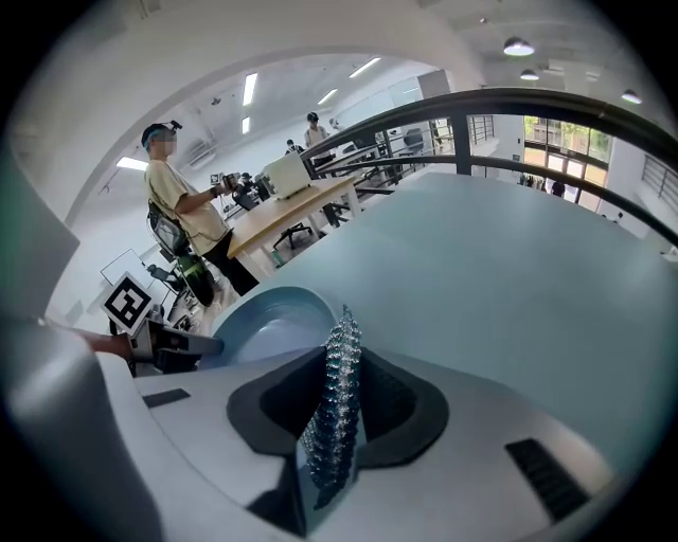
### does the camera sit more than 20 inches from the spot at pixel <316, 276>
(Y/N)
N

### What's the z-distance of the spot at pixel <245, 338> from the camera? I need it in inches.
approx. 9.2 inches

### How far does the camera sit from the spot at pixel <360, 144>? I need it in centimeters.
approx. 292.4 centimeters

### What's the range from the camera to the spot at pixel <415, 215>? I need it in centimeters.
approx. 31.4 centimeters

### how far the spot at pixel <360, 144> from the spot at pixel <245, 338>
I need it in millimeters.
approx. 3924 millimeters

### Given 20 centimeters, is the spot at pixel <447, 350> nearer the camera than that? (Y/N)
Y

